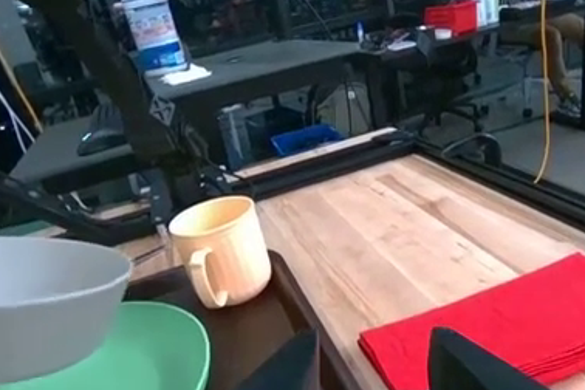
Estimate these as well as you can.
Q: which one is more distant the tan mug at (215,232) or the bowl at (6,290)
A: tan mug
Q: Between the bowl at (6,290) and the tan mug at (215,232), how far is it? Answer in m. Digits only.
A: 0.172
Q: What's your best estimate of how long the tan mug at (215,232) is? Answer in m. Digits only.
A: 0.113
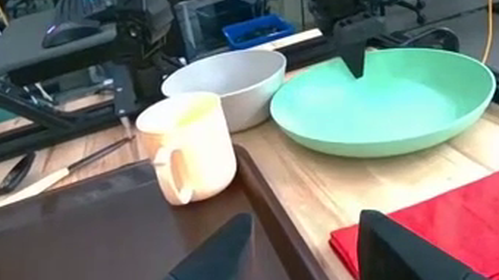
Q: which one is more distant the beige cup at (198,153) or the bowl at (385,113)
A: bowl
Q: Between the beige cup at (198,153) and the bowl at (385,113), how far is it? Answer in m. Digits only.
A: 0.244
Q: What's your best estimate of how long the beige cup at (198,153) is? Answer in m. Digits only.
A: 0.112
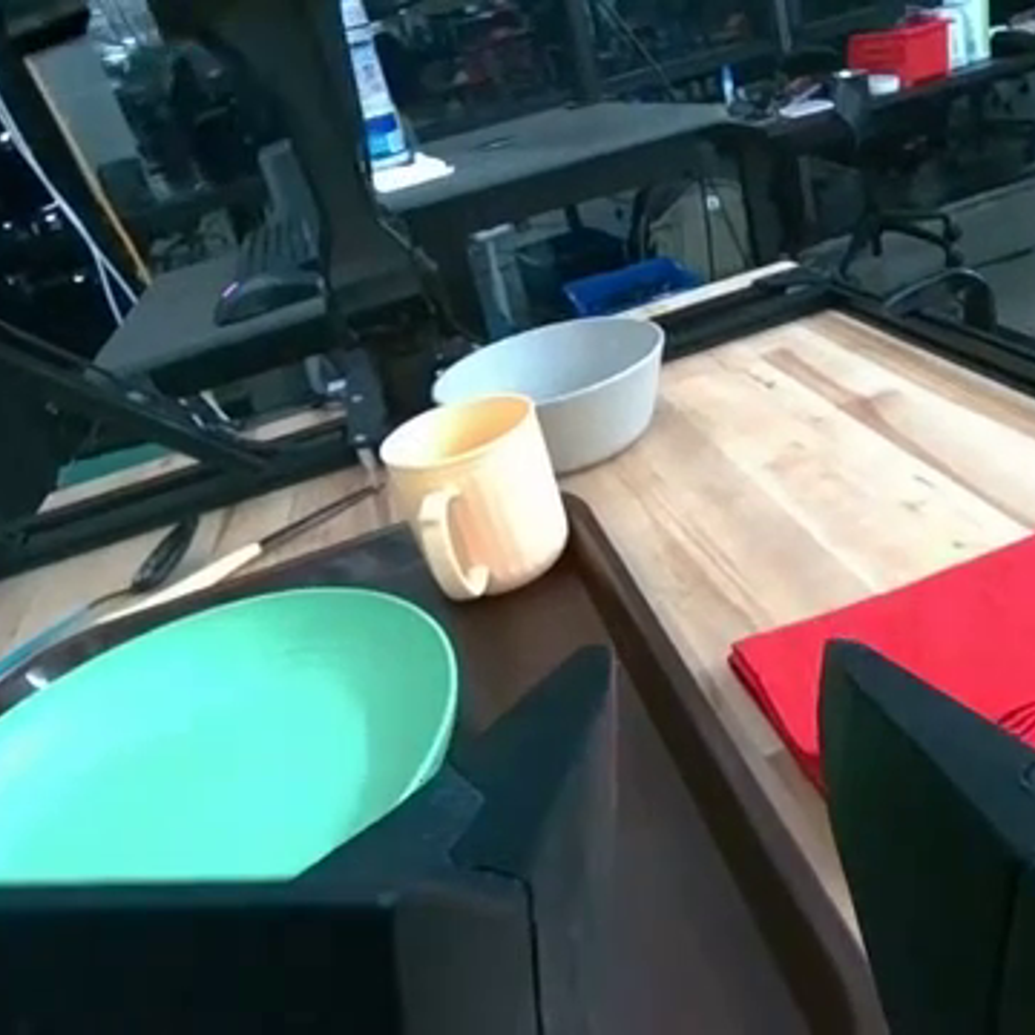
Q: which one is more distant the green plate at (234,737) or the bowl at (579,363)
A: bowl
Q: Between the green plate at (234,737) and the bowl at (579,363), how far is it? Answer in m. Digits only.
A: 0.385
